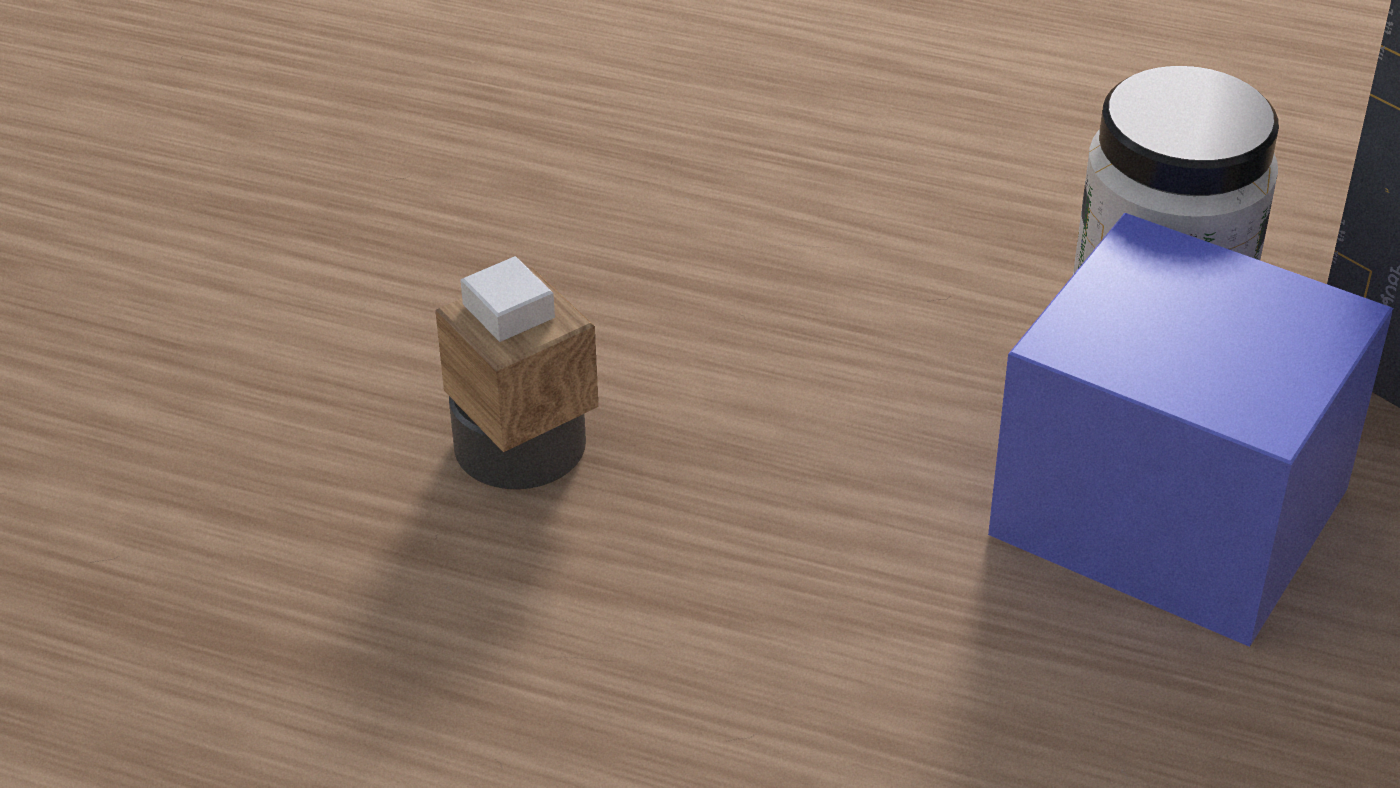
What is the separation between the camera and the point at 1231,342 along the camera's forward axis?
0.730m

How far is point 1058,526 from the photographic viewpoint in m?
0.760

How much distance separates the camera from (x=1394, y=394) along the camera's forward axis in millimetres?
826

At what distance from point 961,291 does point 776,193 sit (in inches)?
3.65

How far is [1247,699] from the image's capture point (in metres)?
0.728

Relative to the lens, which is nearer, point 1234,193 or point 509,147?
point 1234,193

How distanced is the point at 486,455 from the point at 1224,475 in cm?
24.8

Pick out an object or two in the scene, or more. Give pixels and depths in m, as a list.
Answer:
- block (507, 298): 0.756 m

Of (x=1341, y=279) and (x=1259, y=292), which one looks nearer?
(x=1259, y=292)

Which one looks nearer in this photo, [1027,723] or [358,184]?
[1027,723]

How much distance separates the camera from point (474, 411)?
78.1 cm

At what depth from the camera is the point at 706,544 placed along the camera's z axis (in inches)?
30.72

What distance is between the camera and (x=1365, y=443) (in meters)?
0.815

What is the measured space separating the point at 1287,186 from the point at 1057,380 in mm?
252

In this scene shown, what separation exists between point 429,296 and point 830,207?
0.164 meters

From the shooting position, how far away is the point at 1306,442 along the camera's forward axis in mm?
697

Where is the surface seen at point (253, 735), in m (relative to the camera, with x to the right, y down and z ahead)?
(-0.139, 0.106, 0.720)

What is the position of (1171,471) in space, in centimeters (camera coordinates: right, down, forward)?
(14.6, 2.4, 71.8)
